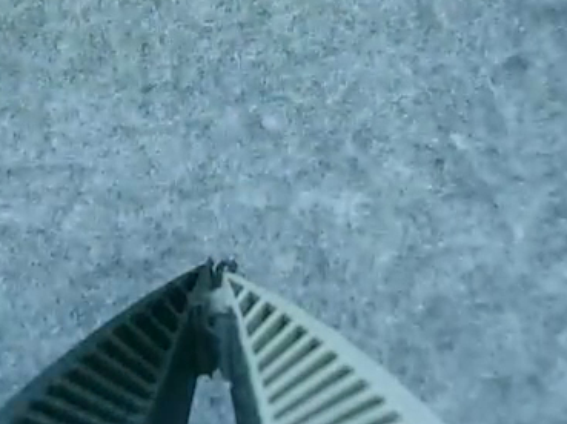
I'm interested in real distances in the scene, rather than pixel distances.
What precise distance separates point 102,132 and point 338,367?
8.4 centimetres

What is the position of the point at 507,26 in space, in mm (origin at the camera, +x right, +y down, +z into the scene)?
(48, -40, 152)

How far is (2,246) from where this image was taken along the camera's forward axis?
6.04 inches

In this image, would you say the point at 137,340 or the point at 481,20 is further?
the point at 481,20

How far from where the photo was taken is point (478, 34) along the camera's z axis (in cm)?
15.3

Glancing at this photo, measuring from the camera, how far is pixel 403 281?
0.142m

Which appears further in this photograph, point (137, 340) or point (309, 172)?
point (309, 172)

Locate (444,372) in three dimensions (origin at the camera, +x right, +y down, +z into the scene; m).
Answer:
(0.030, 0.030, 0.137)

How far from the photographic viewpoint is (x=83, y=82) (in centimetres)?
16.1

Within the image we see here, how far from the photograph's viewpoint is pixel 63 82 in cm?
16.2

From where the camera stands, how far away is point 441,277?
0.141 meters

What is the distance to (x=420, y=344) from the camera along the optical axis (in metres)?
0.138

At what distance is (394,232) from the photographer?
144mm

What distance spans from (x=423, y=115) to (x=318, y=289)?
0.043 meters

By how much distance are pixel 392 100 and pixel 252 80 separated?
31 mm

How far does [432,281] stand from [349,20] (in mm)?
61

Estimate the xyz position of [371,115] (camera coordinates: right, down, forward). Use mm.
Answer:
(19, -21, 151)

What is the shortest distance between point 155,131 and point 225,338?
0.188ft

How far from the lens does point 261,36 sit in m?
0.159
